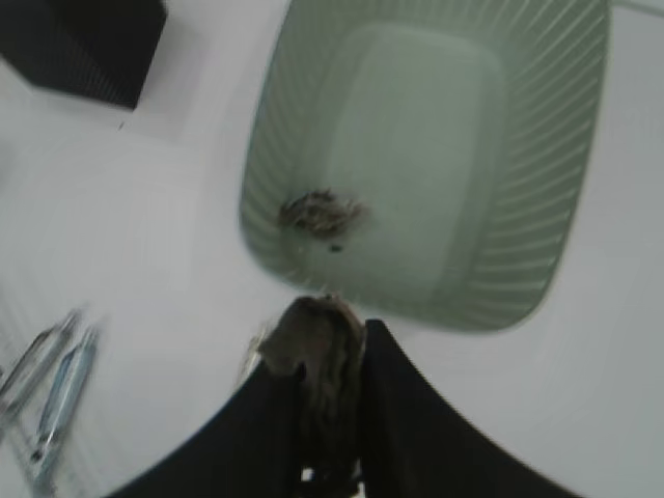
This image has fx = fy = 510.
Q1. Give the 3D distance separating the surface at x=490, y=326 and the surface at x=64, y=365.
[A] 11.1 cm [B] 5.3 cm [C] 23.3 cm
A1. C

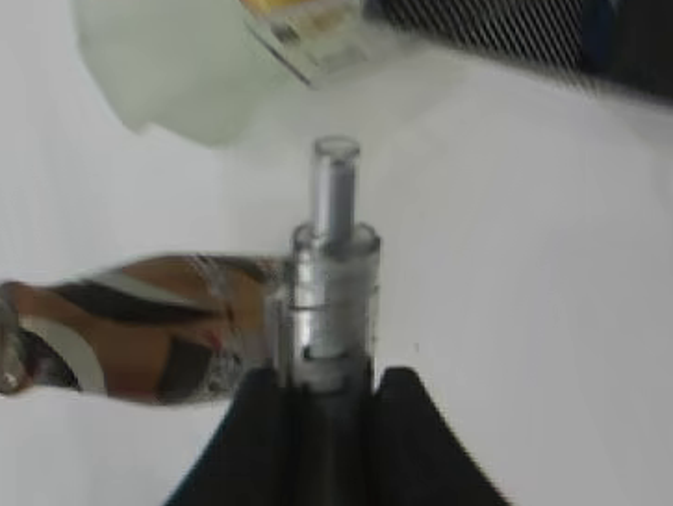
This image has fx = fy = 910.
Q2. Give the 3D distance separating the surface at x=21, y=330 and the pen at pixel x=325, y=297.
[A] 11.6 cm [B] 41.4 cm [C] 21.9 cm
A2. C

